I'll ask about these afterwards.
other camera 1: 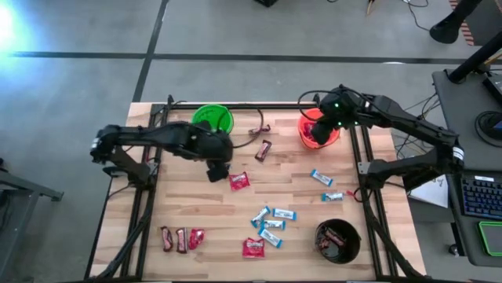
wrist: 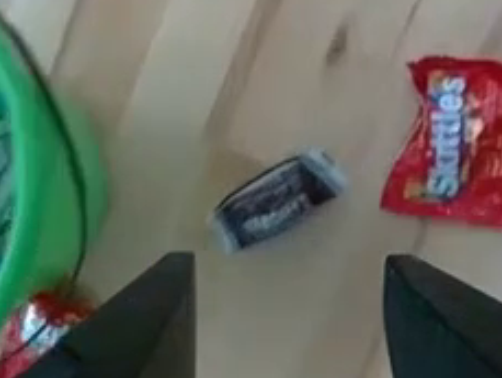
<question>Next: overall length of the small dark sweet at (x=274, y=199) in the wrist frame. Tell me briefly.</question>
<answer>close to 6.6 cm</answer>
